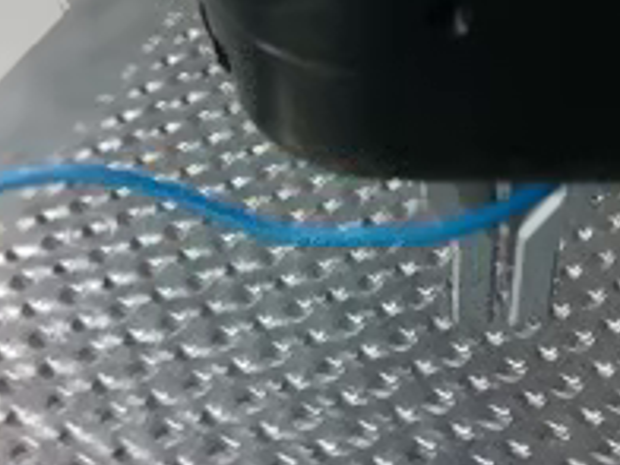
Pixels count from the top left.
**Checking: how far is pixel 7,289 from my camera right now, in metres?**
0.37 metres.

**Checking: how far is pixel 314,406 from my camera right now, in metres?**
0.33 metres.

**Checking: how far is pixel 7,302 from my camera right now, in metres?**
0.36 metres.

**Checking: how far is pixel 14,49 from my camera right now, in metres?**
1.62 metres.

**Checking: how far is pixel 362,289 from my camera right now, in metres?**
0.36 metres.

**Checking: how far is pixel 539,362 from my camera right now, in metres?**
0.33 metres.

